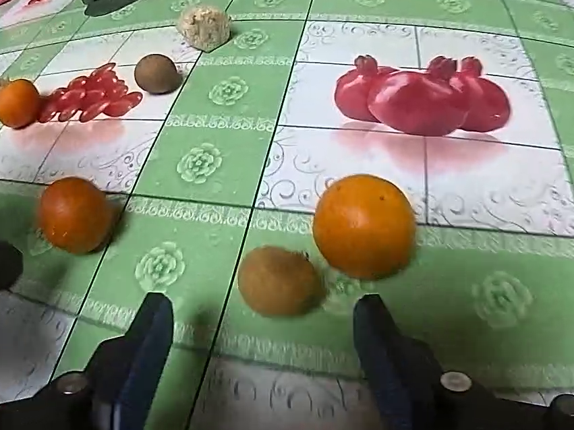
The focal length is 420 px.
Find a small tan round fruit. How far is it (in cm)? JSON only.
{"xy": [278, 280], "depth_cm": 12.4}
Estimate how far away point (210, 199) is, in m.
0.172
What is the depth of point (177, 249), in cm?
16.0
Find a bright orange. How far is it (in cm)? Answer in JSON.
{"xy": [364, 220], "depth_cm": 12.2}
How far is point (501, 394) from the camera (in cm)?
10.3
